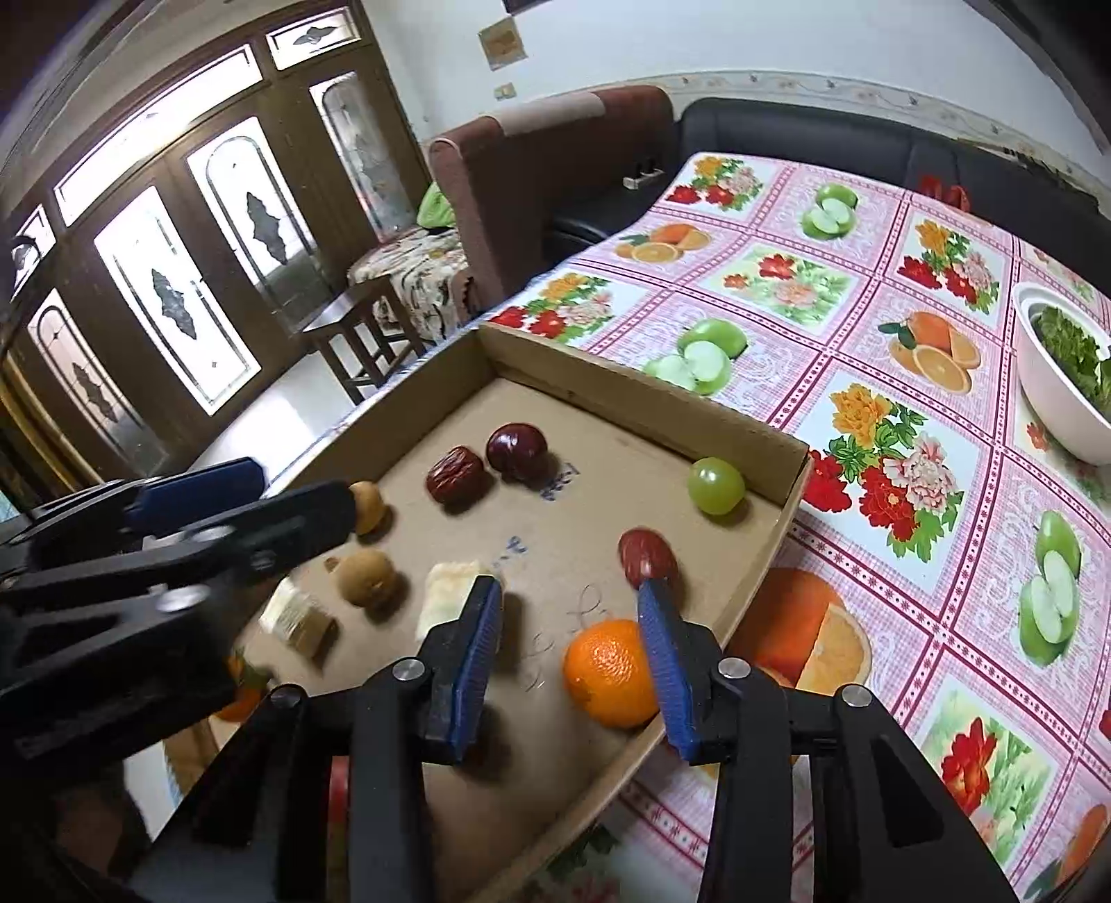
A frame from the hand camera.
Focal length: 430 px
Which is nearer to the camera, would you say: the orange at (607, 674) or the green grape at (715, 484)?
(A) the orange
(B) the green grape

A

Planning a pinch grasp: is the green grape at (715, 484) narrower than the 40 millimeters finger gap?
(A) Yes
(B) No

A

